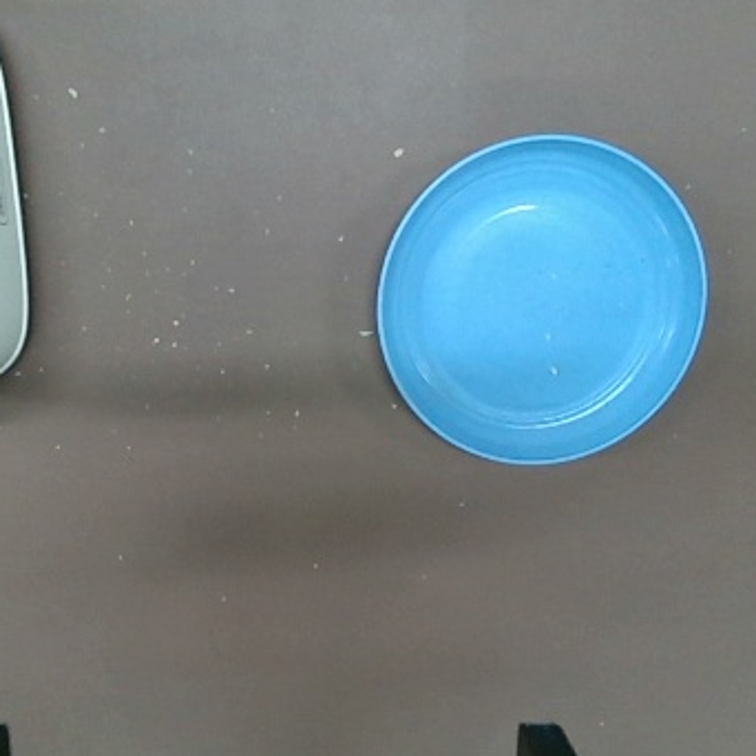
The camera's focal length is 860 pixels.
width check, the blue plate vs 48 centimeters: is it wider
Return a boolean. false
